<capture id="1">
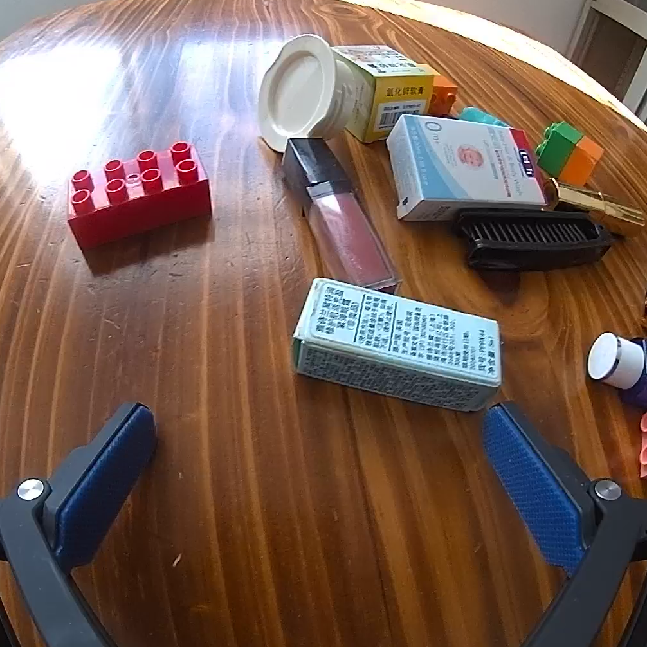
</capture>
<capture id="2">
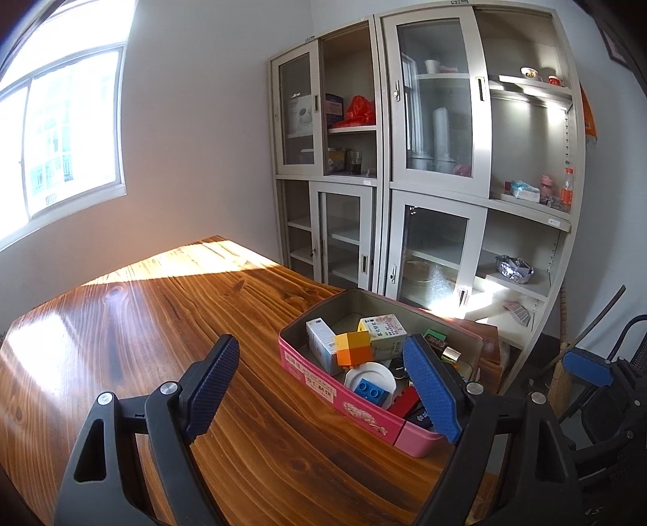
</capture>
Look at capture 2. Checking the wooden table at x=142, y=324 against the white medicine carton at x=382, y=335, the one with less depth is the white medicine carton.
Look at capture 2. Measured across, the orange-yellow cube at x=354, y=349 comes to 4.3 cm.
